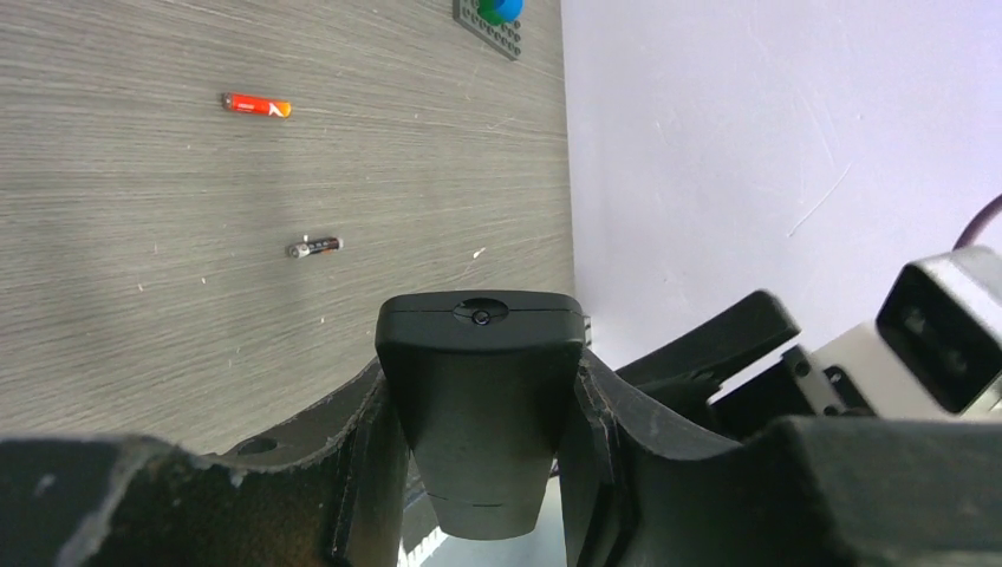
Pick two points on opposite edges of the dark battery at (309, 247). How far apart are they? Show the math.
Real span ≈ 4.1 cm
Endpoints: (286, 253), (340, 241)
Span in pixels = √((340 - 286)² + (253 - 241)²) = 55 px
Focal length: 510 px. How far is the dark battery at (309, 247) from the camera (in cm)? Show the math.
Depth = focal length · real span / span in pixels = 510 · 4.1 / 55 = 38.0 cm
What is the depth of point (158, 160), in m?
0.280
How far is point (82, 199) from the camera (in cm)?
25.0
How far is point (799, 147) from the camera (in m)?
0.676
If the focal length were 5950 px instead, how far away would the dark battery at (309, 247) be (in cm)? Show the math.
Depth = focal length · real span / span in pixels = 5950 · 4.1 / 55 = 443.5 cm
